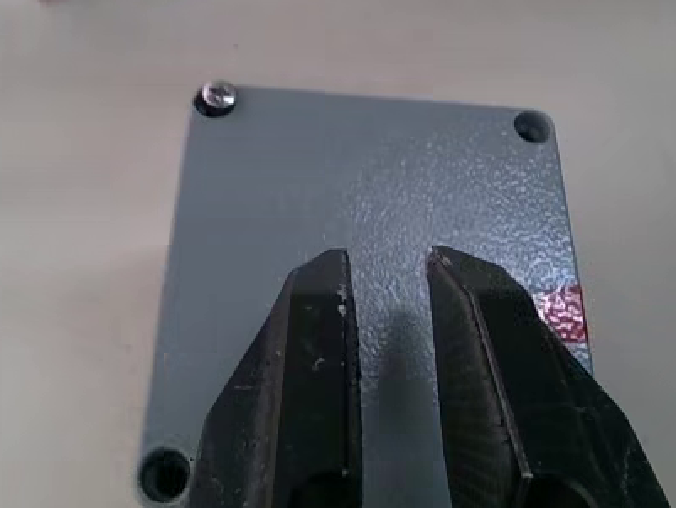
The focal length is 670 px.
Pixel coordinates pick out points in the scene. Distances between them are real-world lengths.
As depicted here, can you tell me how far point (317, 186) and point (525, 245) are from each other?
0.127 ft

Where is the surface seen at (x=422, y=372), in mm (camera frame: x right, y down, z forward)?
(13, 18, 105)

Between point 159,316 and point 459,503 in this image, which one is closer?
point 459,503

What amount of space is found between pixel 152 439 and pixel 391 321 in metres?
0.041

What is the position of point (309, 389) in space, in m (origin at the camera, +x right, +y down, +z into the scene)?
(-0.003, 0.013, 0.066)

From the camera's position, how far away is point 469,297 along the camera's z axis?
0.079 metres

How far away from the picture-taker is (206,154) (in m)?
0.118

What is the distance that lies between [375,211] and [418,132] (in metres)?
0.020

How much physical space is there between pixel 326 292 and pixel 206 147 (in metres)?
0.049

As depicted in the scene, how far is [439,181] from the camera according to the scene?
0.403ft

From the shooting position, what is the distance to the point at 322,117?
0.410 ft

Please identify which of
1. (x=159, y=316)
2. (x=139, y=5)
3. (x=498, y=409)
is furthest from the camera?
(x=139, y=5)

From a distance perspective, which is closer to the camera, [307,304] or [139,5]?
[307,304]

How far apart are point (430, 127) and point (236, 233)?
0.143ft

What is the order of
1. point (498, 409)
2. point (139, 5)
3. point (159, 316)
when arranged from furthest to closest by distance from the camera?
point (139, 5) → point (159, 316) → point (498, 409)

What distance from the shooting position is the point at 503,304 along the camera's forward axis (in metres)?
0.077

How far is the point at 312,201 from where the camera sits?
11.7cm

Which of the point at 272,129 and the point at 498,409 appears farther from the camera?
the point at 272,129

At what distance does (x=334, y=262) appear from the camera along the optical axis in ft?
0.314

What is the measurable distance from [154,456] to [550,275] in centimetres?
7.2

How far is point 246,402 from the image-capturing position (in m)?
0.070

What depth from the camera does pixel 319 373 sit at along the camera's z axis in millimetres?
68

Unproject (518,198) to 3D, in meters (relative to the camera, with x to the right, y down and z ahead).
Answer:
(0.034, -0.011, 0.124)
